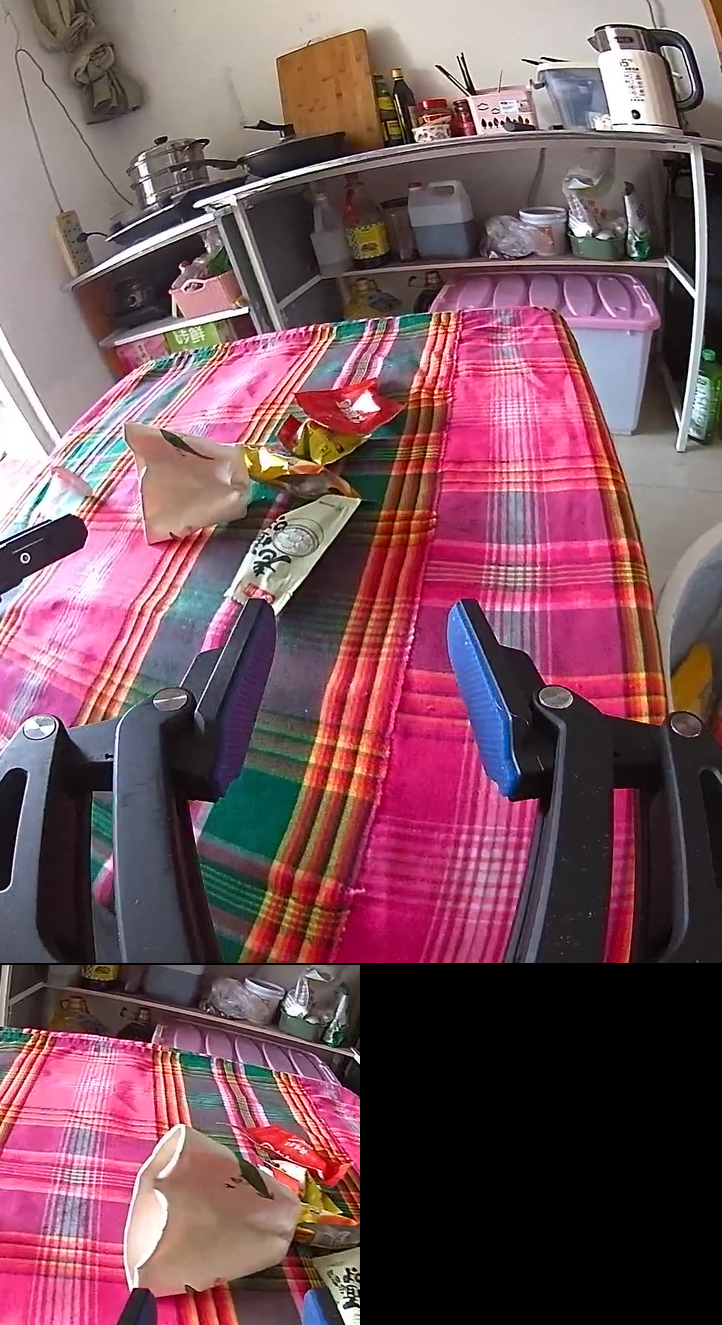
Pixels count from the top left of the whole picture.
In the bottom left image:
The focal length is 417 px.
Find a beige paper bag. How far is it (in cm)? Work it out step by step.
Position in the image: (206, 1224)
Endpoints: (190, 1289), (232, 1150)
Span in pixels = √((232 − 190)² + (1289 − 1150)²) = 145 px
Actual span ≈ 7.2 cm
Distance from the camera = focal length × actual span / span in pixels = 417 × 7.2 / 145 = 20.7 cm
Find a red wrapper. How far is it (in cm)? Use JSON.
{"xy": [295, 1150], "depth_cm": 33.2}
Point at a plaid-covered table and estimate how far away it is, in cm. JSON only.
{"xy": [17, 1308], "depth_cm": 17.0}
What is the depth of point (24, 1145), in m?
0.262
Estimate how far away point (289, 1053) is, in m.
1.237
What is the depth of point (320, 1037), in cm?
120.4
